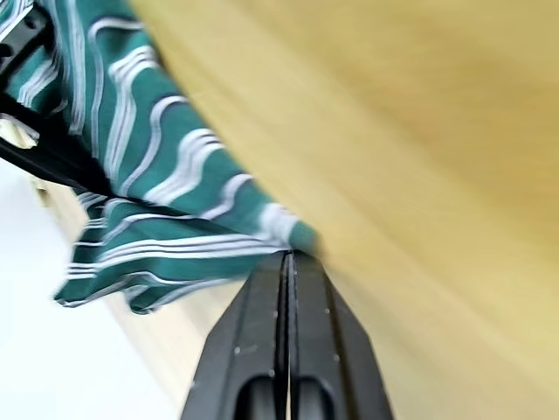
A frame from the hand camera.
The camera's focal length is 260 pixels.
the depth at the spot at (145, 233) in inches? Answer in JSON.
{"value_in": 4.9}

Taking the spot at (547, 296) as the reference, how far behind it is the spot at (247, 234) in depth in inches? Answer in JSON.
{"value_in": 1.5}

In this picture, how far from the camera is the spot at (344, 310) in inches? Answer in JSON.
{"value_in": 2.6}

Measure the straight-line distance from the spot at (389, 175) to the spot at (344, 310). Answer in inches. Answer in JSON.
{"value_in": 1.4}

